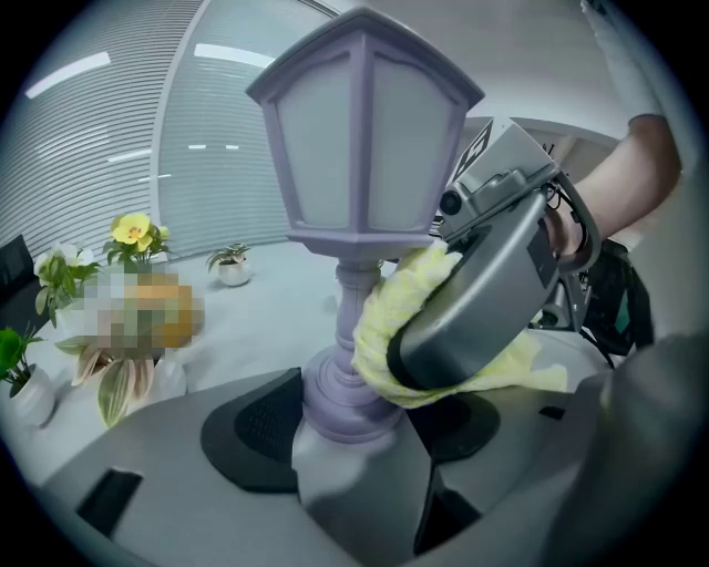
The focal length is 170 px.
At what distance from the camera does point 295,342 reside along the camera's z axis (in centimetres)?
15.8

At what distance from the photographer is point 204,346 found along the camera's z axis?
0.133m

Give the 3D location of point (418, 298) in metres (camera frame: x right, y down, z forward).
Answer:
(0.020, 0.004, 0.051)

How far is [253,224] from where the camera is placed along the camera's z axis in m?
0.635

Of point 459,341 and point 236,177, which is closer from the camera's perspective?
point 459,341

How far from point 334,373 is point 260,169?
2.712ft

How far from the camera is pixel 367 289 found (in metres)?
0.064

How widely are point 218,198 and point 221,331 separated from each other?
0.643 m

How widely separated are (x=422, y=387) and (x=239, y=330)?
0.637 ft

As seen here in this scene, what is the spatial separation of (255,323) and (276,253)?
1.346 feet

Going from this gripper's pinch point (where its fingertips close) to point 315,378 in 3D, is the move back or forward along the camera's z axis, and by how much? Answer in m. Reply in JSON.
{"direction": "back", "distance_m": 0.023}

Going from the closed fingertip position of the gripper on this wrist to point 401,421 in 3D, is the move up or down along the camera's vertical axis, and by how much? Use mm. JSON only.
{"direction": "down", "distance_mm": 35}

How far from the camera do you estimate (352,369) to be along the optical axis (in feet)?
0.258

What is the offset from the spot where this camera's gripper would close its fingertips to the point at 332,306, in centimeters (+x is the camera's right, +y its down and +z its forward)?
(-3.9, -2.3, 11.9)

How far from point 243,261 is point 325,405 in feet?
0.930

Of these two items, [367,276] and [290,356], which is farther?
[290,356]

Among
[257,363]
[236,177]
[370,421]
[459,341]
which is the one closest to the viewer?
[459,341]

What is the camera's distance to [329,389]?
0.081 m

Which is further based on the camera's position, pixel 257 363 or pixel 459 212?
pixel 257 363

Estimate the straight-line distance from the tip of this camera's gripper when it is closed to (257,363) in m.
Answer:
0.097

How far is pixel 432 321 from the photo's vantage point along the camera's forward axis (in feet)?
0.147

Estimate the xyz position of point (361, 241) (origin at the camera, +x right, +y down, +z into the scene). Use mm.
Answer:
(2, -11, 41)

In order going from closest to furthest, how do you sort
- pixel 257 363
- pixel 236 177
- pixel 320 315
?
pixel 257 363 < pixel 320 315 < pixel 236 177

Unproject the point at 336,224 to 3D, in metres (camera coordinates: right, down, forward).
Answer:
(-0.005, -0.016, 0.044)

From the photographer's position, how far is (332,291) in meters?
0.271

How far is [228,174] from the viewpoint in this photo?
494mm

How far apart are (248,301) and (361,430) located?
231 millimetres
